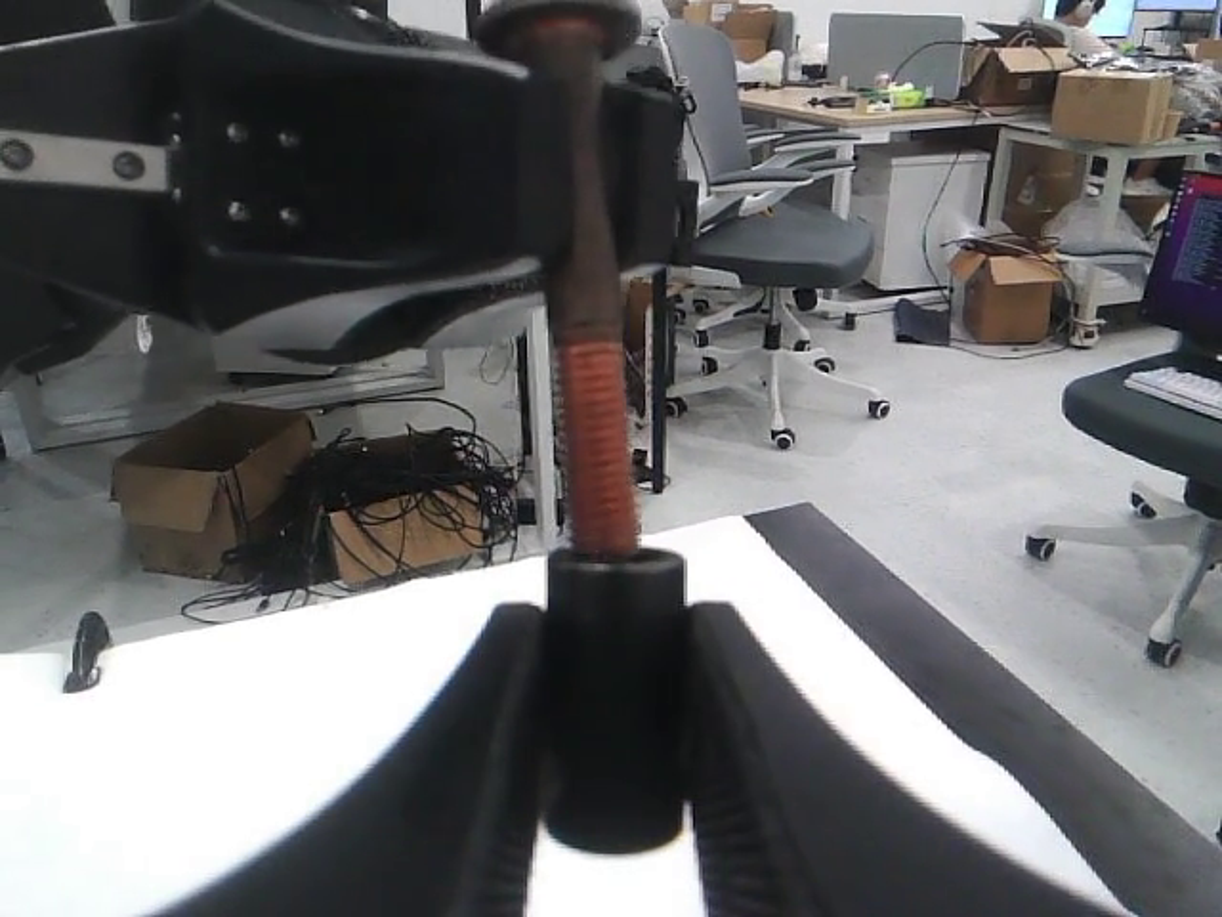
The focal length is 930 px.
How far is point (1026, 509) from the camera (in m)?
2.255
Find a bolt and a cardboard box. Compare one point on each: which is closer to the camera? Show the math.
Bolt: at (14, 151), depth ≈ 14.6 cm
Cardboard box: at (1007, 287), depth ≈ 318.9 cm
Comparison: 14.6 < 318.9
Closer to the camera: bolt
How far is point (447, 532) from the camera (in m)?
1.990
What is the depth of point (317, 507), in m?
1.965
